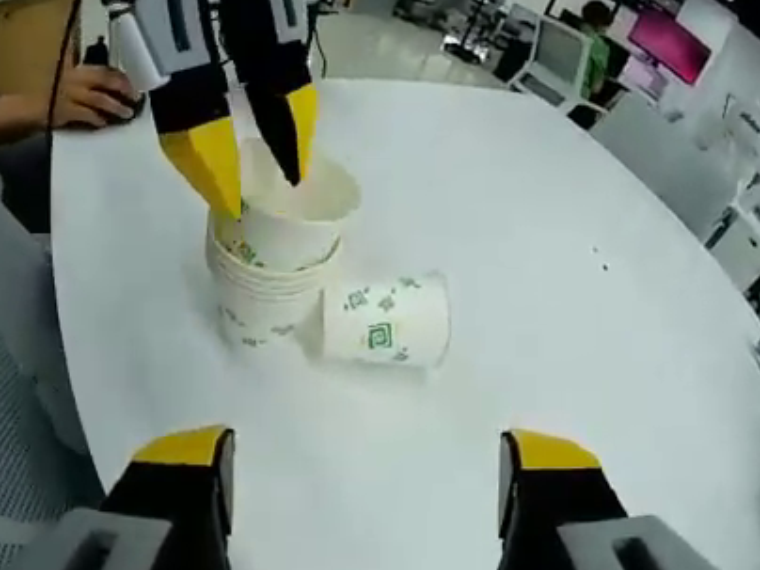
Input: If the paper cup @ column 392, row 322 were pushed to the monitor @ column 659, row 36, would it move closer to the viewer or farther from the viewer?
Output: Farther.
Input: From what you can see, is the paper cup too wide to fit between fingers opened to 20 millimetres? (yes/no)
Output: Yes.
Input: left or right: which way does the paper cup go to reach the monitor?
Output: Right.
Input: To drag the monitor across to the paper cup, does it go up or down in the image?
Output: Down.
